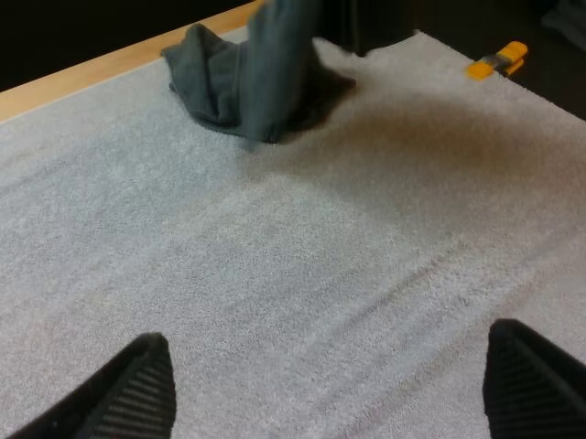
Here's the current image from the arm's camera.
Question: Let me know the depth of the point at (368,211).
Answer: 0.542 m.

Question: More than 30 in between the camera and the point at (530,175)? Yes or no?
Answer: no

